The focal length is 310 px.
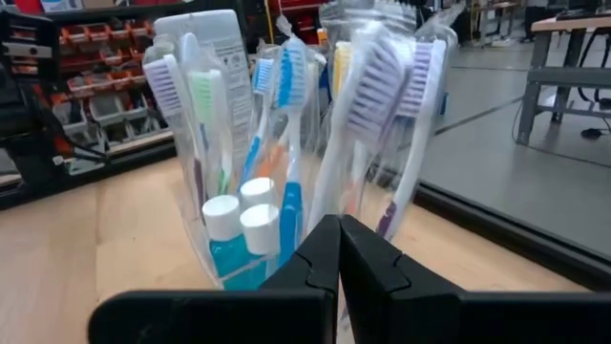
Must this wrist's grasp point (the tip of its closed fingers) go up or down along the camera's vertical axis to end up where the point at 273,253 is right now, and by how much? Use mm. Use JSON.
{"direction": "down", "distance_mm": 25}

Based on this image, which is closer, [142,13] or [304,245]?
[304,245]

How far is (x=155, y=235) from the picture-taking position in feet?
1.108

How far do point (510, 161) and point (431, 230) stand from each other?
216.5 cm

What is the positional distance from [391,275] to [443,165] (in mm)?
2250

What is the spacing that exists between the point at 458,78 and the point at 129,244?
4685 mm

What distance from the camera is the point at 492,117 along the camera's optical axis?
2796 millimetres

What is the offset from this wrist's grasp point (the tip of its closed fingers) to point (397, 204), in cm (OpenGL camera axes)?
(2.6, 0.6, -1.6)

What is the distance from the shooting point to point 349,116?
0.126 meters

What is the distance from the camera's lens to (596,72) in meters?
1.879

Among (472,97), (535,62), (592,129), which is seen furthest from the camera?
(472,97)

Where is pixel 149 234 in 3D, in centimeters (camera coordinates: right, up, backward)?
(-17.4, -6.8, -34.1)

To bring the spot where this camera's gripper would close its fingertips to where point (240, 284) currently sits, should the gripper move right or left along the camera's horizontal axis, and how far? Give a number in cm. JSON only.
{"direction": "left", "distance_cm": 4.8}

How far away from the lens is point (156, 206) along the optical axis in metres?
0.395

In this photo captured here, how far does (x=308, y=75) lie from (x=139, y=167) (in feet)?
1.543

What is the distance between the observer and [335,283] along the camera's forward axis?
6.1 cm

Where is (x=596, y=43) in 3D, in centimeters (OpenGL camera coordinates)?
(220.4, 98.9, -234.0)

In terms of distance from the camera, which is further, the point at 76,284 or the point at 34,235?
the point at 34,235

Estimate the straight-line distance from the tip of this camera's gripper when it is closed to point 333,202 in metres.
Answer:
0.030

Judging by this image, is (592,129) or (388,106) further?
(592,129)

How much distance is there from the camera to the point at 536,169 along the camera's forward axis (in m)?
1.914

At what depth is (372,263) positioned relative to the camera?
0.070 metres

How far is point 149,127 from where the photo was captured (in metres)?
1.952

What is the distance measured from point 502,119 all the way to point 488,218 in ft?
9.710

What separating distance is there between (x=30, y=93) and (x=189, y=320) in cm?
54.7

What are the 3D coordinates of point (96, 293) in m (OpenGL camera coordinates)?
(-0.183, -0.105, -0.268)

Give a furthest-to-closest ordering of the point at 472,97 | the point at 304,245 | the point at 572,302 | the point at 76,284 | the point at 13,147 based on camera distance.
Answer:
the point at 472,97
the point at 13,147
the point at 76,284
the point at 304,245
the point at 572,302
